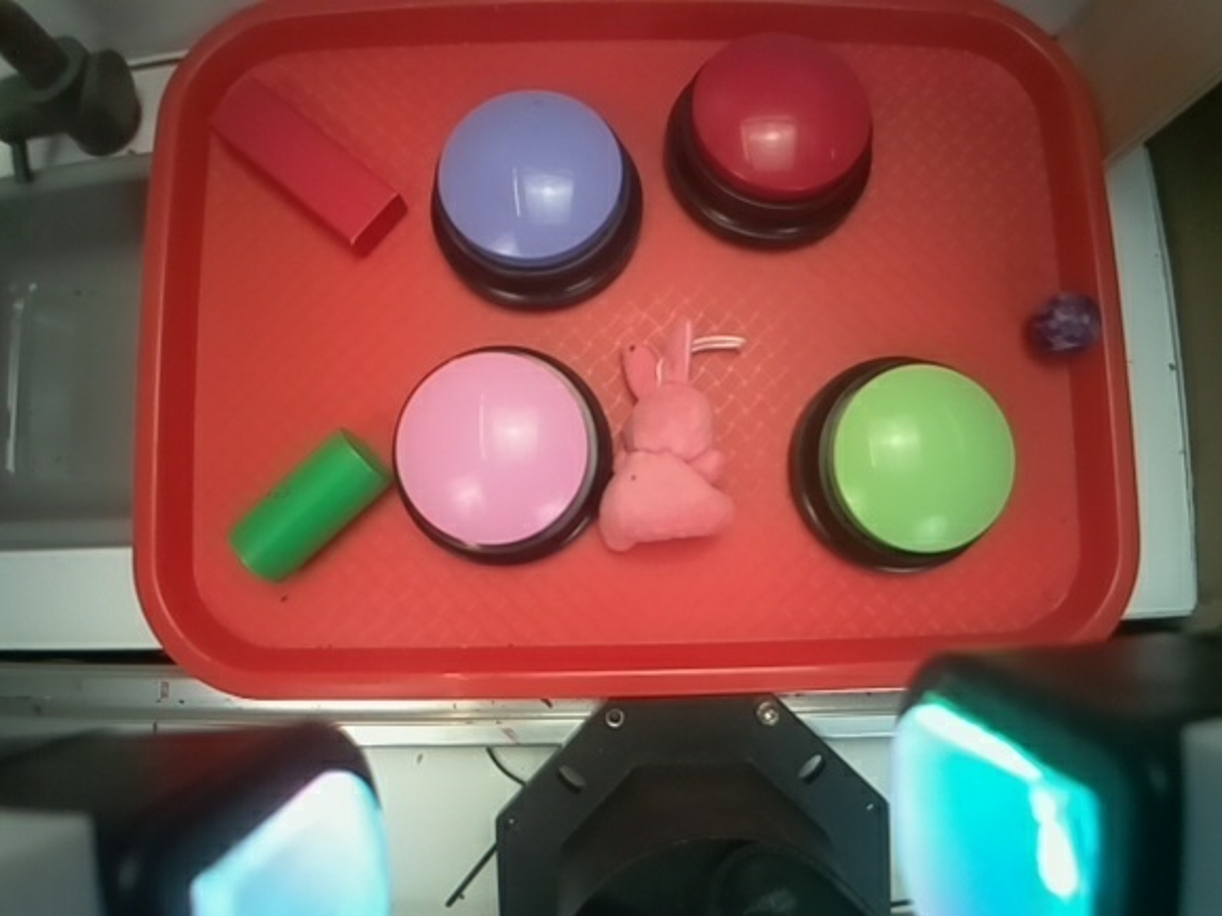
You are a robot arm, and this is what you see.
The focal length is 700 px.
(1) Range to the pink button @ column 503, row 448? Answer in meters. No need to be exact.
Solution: Around 0.25 m
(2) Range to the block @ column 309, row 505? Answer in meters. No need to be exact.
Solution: Around 0.26 m
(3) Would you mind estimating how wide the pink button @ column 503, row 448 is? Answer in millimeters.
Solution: Around 73 mm
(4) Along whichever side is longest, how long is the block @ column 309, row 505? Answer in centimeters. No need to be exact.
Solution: Around 6 cm
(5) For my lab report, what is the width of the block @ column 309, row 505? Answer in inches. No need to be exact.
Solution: Around 1 in
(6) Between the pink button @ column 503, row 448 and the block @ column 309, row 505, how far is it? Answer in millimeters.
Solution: Around 78 mm
